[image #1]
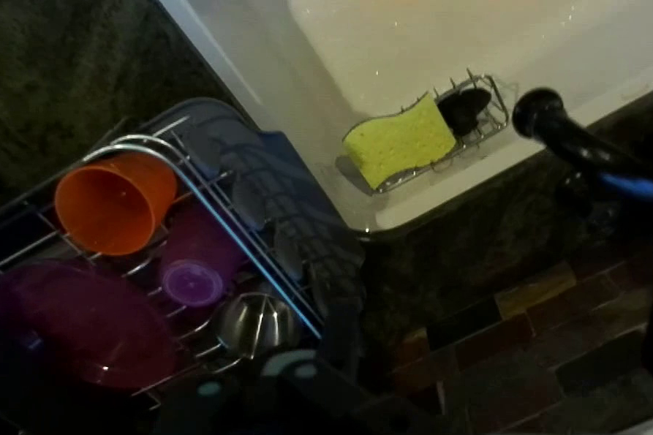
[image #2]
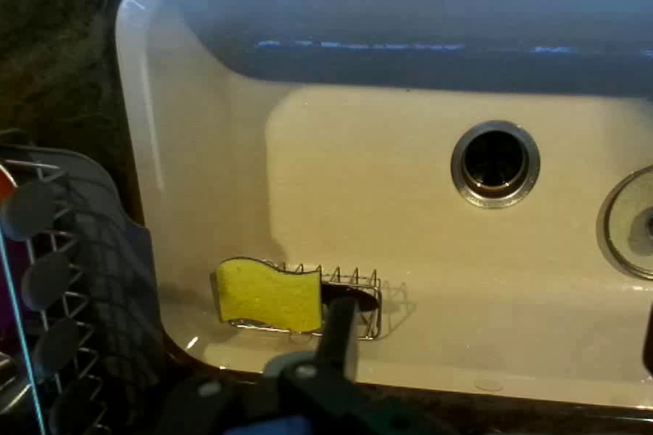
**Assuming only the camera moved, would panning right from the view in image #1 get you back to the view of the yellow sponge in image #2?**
Yes.

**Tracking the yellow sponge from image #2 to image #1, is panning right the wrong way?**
No.

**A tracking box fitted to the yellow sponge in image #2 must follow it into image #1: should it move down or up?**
Up.

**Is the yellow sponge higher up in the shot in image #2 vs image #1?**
No.

